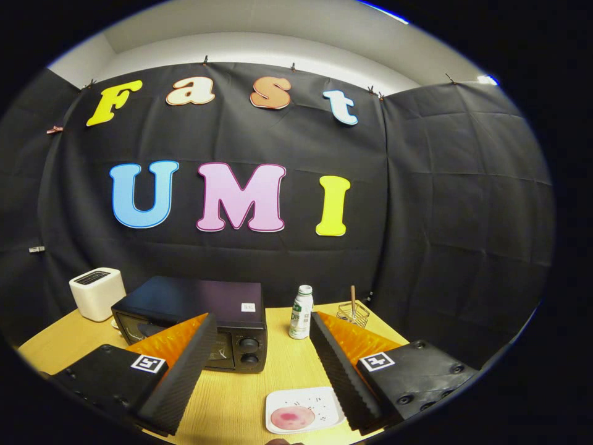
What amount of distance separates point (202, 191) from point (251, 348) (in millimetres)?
681

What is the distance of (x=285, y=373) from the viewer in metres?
0.345

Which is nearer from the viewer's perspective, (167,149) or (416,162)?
(167,149)

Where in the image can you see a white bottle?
(301, 312)

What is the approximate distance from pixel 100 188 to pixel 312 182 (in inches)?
39.16

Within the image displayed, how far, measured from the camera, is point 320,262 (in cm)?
91.3

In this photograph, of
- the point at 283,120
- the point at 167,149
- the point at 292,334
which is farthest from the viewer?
the point at 283,120

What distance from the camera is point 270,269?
2.756ft

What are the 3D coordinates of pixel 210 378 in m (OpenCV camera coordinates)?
(-0.171, 0.396, 0.283)

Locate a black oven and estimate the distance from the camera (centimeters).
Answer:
(212,298), 39.6 centimeters

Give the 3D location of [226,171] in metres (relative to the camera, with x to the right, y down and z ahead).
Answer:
(-0.282, -0.245, 0.774)

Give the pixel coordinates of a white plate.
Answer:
(302, 409)

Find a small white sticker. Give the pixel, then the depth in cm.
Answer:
(248, 307), 37.8 cm

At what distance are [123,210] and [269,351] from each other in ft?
2.769

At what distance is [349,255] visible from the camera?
0.961 m

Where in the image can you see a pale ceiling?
(252, 15)

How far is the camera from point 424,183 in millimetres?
842

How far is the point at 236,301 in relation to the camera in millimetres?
398

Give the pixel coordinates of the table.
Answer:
(230, 396)

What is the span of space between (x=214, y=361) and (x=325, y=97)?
128.2 centimetres

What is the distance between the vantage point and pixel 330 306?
742 millimetres

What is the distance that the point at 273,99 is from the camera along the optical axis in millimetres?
808
